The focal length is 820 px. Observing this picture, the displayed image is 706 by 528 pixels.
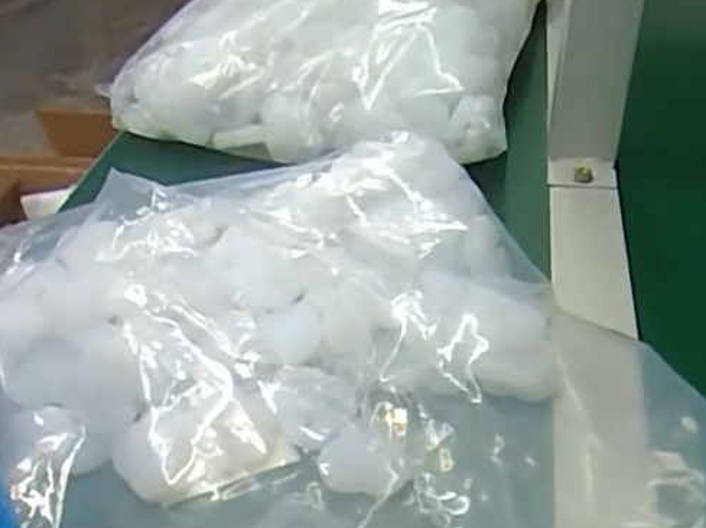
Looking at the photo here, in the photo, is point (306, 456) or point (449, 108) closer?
point (306, 456)

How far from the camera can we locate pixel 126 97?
539mm

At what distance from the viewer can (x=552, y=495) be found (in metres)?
0.32

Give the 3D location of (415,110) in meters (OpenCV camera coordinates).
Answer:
(0.036, -0.090, 0.491)

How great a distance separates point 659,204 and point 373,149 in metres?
0.20

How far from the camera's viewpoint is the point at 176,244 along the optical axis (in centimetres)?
37.8

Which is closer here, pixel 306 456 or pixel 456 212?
pixel 306 456

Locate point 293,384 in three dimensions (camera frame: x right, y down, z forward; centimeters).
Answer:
(-2.4, 4.8, 32.3)

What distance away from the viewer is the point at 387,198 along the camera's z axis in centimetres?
41.9

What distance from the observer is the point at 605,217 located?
528 millimetres

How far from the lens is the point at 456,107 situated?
1.596ft

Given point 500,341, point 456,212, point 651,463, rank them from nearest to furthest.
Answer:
point 651,463 → point 500,341 → point 456,212

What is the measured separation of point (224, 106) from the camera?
522 mm

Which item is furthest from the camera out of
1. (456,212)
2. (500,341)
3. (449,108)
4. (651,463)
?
(449,108)

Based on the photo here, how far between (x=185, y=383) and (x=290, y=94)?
9.85 inches

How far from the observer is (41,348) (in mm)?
364

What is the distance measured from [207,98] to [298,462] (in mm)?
272

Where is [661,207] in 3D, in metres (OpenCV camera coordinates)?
(0.195, -0.035, 0.527)

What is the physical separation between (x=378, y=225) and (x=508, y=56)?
20.2 centimetres

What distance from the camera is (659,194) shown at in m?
0.53

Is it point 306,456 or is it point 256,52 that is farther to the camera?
point 256,52

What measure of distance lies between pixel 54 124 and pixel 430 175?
896 millimetres

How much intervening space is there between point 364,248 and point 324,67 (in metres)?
0.18
